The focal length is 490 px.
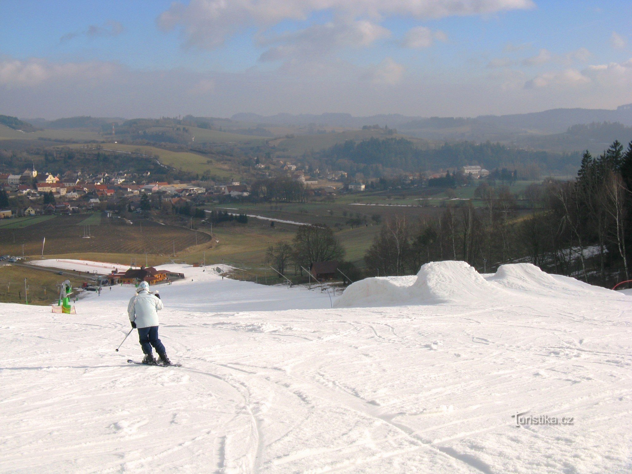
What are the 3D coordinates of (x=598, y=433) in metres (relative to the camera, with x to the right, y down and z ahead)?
(3.08, 2.15, 5.30)

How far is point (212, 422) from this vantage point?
5.71m

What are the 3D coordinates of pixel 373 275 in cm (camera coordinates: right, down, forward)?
(488, 323, 4091)

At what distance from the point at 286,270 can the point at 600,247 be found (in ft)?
110

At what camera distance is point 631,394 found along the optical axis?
6660 millimetres

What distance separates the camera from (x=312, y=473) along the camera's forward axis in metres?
4.38

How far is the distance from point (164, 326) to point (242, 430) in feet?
27.8

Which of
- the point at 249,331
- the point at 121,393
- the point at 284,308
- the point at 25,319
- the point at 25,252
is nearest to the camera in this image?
the point at 121,393

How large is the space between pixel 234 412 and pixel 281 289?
3109 centimetres

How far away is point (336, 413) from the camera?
5969 mm

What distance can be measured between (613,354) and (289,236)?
7081cm

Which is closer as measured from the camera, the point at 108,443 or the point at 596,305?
the point at 108,443

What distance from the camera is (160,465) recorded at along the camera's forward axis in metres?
4.59

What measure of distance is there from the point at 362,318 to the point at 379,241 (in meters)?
29.8

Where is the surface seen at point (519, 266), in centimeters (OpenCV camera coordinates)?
(872, 128, 2077)

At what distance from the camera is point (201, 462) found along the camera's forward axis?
15.2 ft

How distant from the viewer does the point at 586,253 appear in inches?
1501

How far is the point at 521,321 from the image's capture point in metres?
12.7

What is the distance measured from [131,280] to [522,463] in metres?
53.3

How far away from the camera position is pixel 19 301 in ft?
129

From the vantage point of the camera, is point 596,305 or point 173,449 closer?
point 173,449

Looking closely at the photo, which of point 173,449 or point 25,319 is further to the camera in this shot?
point 25,319

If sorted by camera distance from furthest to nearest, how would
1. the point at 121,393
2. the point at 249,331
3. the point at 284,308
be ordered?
the point at 284,308
the point at 249,331
the point at 121,393
